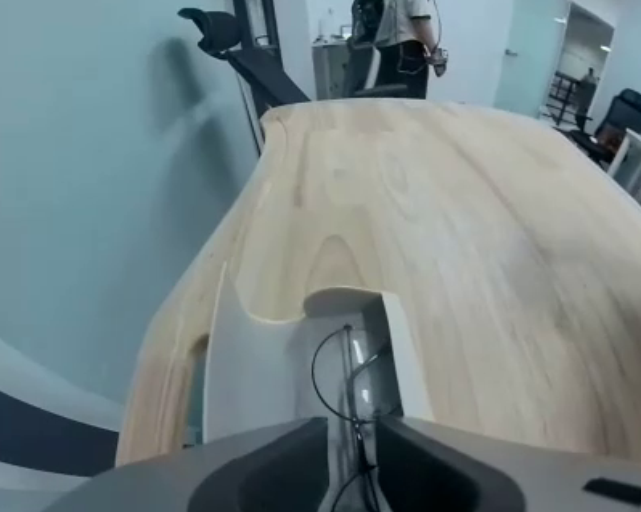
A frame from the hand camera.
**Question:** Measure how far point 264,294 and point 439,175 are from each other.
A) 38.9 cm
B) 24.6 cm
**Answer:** B

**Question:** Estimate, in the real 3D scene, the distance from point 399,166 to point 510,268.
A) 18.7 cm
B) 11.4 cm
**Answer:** A

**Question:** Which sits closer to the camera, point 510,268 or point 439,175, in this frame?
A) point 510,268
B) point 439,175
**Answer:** A

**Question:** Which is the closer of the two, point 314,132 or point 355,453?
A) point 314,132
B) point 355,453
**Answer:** B

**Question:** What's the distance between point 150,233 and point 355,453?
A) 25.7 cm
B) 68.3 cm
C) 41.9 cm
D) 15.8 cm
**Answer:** B

